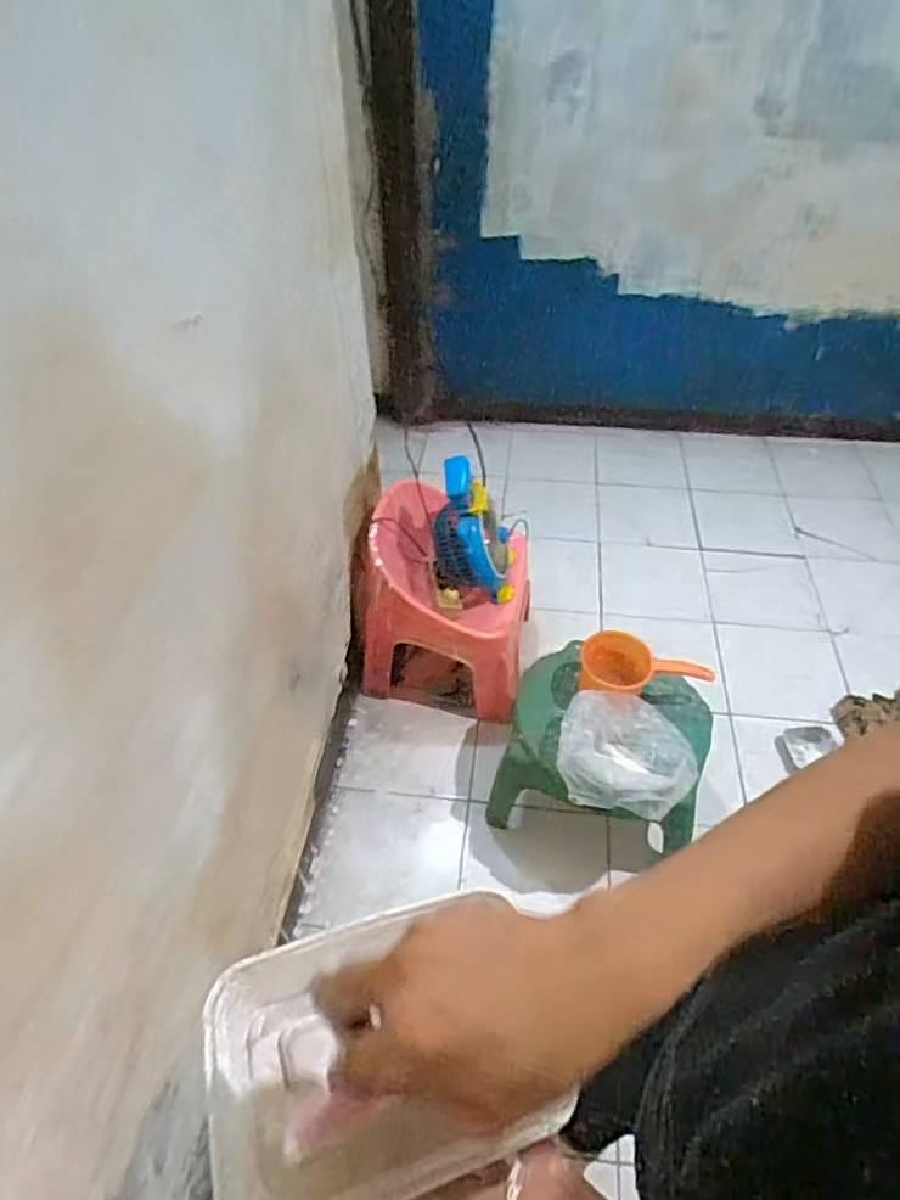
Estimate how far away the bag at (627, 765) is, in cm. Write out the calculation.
Edges: (556, 758), (696, 758)
Actual size ≈ 24.9 cm
Size in pixels = 696 - 556 = 140 px
Focal length ≈ 720 px
Distance = focal length · actual size / size in pixels = 720 · 24.9 / 140 = 128.1 cm
